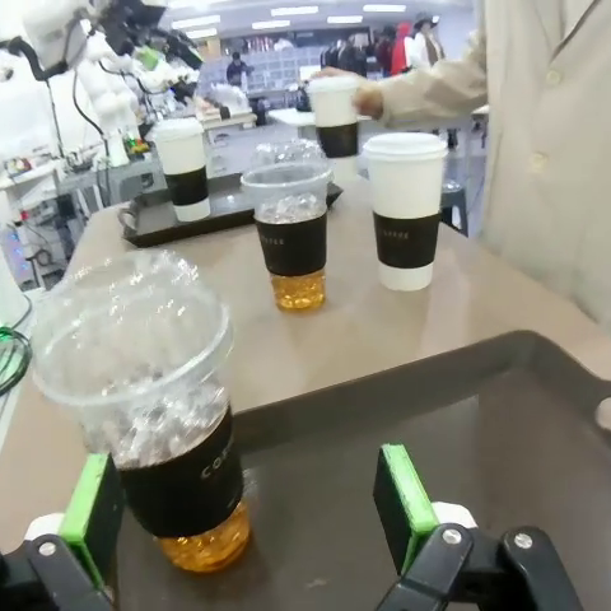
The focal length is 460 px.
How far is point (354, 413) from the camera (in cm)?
34.4
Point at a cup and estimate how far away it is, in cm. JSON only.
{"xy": [406, 162], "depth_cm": 42.5}
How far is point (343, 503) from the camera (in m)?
0.28
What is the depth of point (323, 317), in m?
0.48
